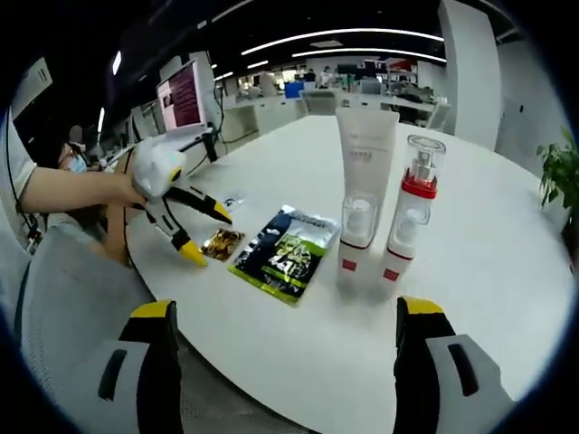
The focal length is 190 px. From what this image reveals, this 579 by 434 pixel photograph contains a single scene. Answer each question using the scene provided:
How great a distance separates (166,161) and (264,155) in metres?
0.424

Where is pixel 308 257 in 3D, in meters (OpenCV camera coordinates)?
(0.030, 0.055, 0.262)

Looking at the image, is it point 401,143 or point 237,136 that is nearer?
point 401,143

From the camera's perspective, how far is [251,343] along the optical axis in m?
0.180

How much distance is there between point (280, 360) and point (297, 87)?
3.072m

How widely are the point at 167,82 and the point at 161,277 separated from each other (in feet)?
2.250

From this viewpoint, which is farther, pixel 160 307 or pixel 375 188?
pixel 375 188

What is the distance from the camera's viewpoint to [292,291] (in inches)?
8.86

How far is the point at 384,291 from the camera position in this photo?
185 millimetres

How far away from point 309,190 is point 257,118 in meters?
2.897

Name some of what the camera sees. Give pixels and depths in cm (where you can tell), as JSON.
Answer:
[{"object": "tall white tube", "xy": [366, 149], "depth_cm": 16.5}, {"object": "red-collared pump bottle", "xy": [412, 212], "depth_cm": 13.1}, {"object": "monitor", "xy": [181, 95], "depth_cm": 48.2}, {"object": "small clear-capped bottle", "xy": [357, 237]}, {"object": "gold foil sachet", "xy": [223, 244], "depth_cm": 31.4}, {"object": "grey chair", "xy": [54, 298]}]

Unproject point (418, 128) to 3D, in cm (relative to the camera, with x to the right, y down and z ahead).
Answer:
(68.3, -46.1, 73.7)

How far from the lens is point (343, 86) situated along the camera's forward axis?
4.238 m

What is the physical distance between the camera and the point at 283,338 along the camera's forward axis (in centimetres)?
18.2

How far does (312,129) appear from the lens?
792 millimetres

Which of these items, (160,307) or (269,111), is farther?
(269,111)

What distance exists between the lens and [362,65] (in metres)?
3.537

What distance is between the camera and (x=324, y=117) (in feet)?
3.331
